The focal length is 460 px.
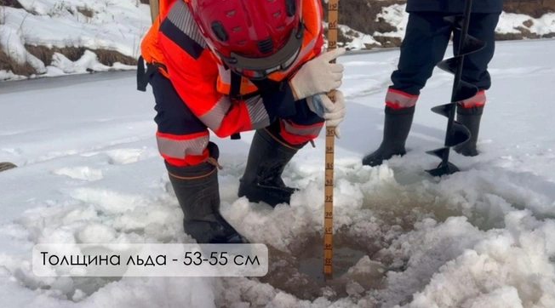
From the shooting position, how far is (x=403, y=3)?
52.5 ft

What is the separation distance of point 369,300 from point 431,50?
4.48ft

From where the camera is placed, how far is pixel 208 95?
5.36 feet

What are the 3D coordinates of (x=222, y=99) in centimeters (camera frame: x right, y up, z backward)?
(-20, 20, -168)

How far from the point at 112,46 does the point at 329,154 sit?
7.26 meters

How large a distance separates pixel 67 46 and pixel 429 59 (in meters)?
6.78

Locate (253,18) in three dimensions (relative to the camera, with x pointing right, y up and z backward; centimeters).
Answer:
(-7, 40, -135)

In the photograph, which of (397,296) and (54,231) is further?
(54,231)

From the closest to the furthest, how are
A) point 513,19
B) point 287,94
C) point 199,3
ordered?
point 199,3
point 287,94
point 513,19

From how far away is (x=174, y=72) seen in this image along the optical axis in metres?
1.61

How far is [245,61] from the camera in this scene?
4.76 ft

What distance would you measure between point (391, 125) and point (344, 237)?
84cm

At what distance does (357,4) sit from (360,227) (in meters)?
14.3

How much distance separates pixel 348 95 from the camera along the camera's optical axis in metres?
4.52

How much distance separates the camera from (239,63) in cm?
146

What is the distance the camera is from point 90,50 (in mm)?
7721

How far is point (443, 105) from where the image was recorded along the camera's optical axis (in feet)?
7.56

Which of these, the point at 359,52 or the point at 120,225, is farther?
the point at 359,52

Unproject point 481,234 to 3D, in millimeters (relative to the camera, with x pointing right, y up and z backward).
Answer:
(746, -294, -1677)

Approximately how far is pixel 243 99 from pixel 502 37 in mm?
15566

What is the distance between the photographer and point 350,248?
6.08 ft

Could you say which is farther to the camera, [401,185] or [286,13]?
[401,185]

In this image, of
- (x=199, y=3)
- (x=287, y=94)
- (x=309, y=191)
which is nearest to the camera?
(x=199, y=3)
